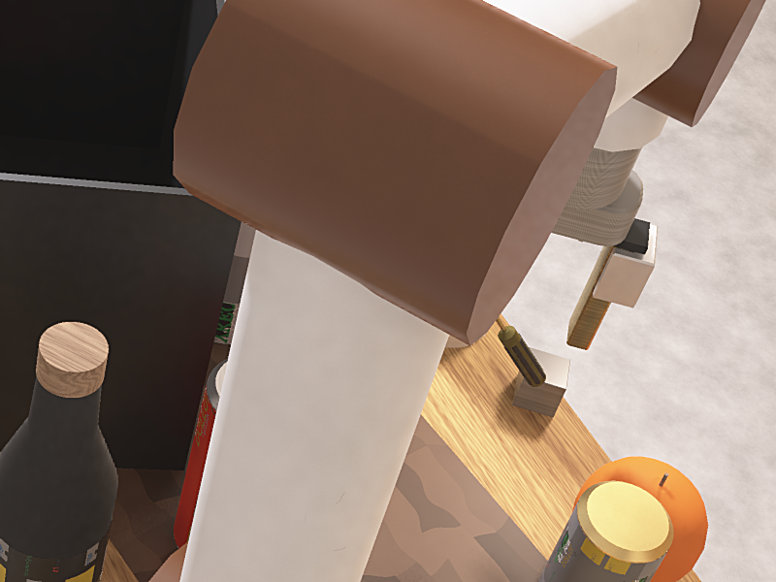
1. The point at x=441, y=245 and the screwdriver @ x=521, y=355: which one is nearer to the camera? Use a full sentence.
Of the screwdriver @ x=521, y=355 and the point at x=441, y=245, the one nearer the lens is the point at x=441, y=245.
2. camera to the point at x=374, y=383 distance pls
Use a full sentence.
The point at x=374, y=383 has a depth from the camera of 20 in.
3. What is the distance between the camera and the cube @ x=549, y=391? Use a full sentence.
By my estimate, the cube @ x=549, y=391 is 41 in from the camera.
